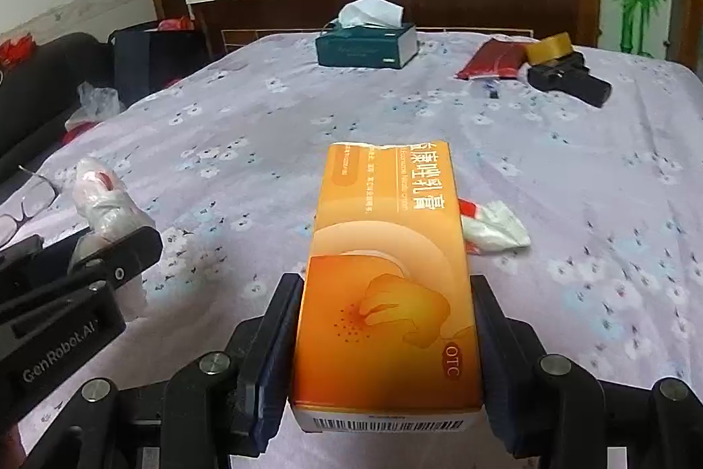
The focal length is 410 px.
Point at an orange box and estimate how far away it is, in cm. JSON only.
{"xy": [386, 351], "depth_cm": 9.5}
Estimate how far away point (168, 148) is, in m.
0.48
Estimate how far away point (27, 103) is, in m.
0.96
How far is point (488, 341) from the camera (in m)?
0.09
